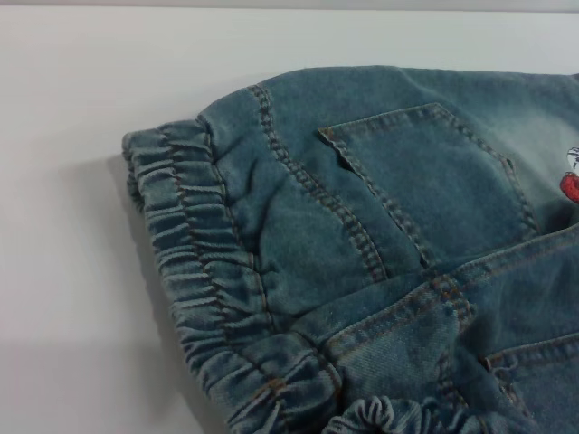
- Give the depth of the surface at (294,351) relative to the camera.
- Approximately 11.4 inches.
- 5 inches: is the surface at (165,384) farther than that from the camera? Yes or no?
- Yes.
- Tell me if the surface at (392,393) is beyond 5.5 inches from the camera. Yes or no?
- Yes.
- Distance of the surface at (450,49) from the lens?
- Approximately 19.8 inches.
